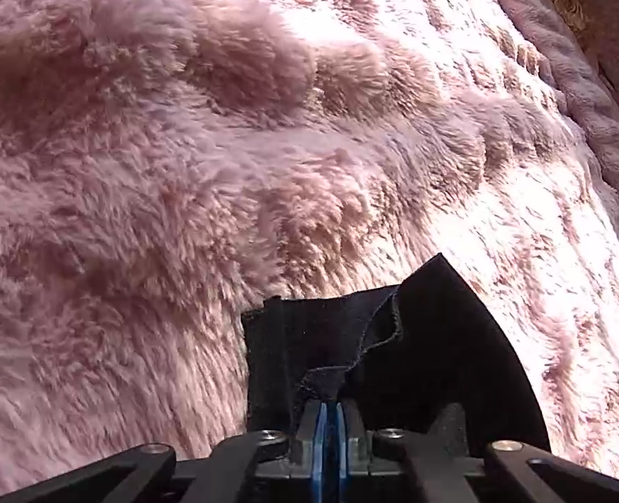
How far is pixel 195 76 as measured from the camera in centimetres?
16.0

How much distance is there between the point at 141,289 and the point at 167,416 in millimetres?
30

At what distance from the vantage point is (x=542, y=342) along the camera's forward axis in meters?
0.262

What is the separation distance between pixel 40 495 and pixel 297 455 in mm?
53

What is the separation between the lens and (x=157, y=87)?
0.147 meters

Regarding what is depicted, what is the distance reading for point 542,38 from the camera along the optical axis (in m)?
0.809

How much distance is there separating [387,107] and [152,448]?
0.211 meters

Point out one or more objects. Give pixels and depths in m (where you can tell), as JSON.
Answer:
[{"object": "blanket", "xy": [118, 134], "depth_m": 0.131}, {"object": "pants", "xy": [399, 350]}]

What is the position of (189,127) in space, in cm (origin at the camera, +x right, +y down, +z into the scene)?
(-3.6, -3.7, 15.1)

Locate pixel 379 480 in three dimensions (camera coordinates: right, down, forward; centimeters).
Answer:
(1.4, 4.5, 9.5)

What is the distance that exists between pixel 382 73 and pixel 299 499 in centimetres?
21.5

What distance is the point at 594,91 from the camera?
807 mm

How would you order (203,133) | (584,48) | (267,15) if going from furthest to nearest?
1. (584,48)
2. (267,15)
3. (203,133)

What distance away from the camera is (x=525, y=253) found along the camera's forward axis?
0.963 ft

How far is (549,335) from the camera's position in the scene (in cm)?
27.2

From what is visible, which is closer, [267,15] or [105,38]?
[105,38]

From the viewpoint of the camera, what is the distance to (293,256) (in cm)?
15.9

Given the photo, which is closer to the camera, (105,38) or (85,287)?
(85,287)
